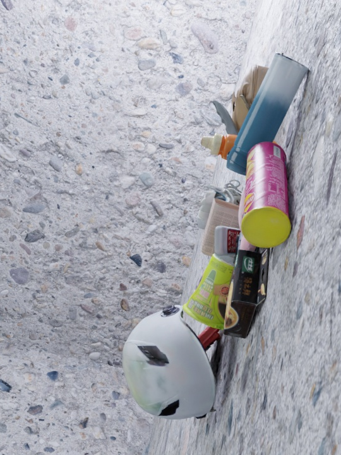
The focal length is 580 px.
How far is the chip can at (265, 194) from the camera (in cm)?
91.6
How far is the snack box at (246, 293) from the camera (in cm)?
98.1
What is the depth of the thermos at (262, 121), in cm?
102.3
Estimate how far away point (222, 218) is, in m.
1.180
